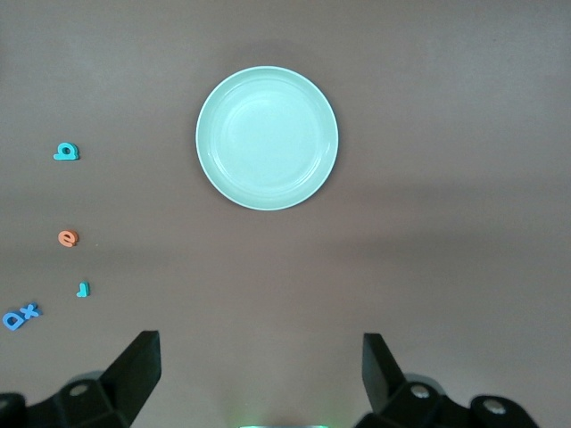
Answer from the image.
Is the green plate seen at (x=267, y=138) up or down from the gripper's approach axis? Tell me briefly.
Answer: It's up in the gripper's frame.
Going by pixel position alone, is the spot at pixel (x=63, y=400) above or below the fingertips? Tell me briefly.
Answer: The spot at pixel (x=63, y=400) appears below the fingertips in the frame.
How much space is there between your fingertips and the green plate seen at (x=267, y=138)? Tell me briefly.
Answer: Looks like 37.9 centimetres.
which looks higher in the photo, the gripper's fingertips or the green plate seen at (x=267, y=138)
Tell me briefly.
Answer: In the photo, the green plate seen at (x=267, y=138) appears higher than the gripper's fingertips.
